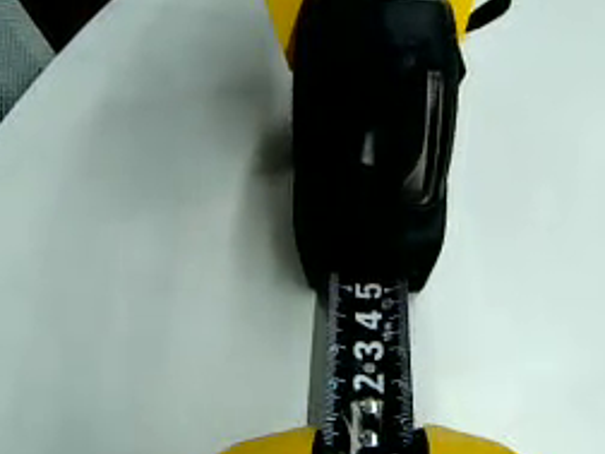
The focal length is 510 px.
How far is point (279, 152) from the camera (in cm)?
21.3
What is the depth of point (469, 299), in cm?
16.4
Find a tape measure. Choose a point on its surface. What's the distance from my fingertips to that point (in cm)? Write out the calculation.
Where the fingertips would meet: pixel (385, 410), depth ≈ 12.5 cm
Tape measure: pixel (368, 397), depth ≈ 12.2 cm
Ahead = object depth - fingertip depth = 12.2 - 12.5 = -0.3 cm
Right of the fingertips ≈ -0.5 cm
Down from the fingertips ≈ -0.5 cm
Straight-line distance = √(ahead² + right² + down²) = √((-0.3)² + (-0.5)² + (-0.5)²) = 0.8 cm
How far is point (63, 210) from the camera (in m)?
0.182
